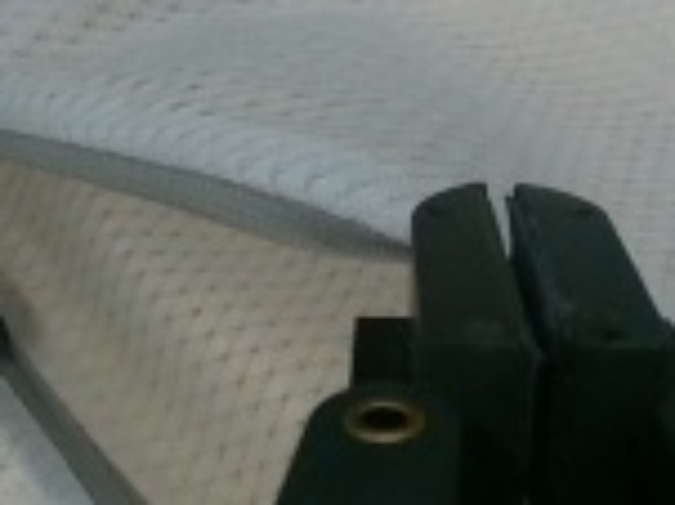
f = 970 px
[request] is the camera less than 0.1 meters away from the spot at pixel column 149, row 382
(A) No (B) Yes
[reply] A
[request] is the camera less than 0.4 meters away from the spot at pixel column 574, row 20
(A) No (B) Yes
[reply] B
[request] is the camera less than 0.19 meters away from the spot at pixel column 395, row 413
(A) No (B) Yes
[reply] B
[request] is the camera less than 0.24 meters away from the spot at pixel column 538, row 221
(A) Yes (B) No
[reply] A
